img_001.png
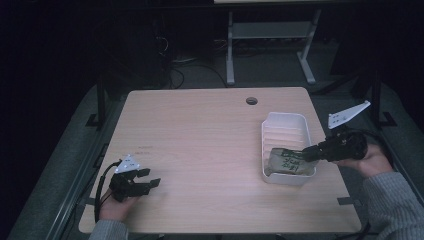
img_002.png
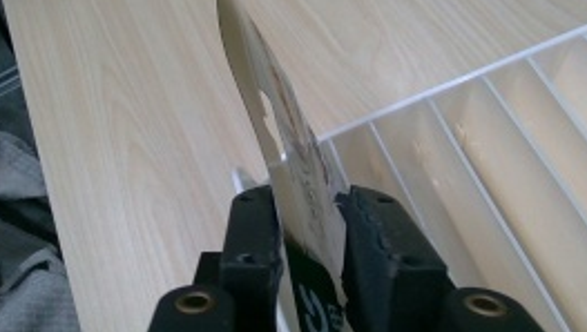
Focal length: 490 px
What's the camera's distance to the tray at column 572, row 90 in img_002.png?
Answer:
0.243 meters
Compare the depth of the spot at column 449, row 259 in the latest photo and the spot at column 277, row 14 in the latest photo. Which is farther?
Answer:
The spot at column 277, row 14 in the latest photo
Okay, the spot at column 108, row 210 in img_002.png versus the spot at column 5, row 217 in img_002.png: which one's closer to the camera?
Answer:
The spot at column 108, row 210 in img_002.png
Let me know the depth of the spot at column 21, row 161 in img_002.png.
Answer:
0.439 meters
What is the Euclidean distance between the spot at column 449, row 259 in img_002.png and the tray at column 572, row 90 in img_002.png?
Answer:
0.101 meters
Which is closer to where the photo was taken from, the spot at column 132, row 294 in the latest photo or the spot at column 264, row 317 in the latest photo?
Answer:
The spot at column 264, row 317 in the latest photo
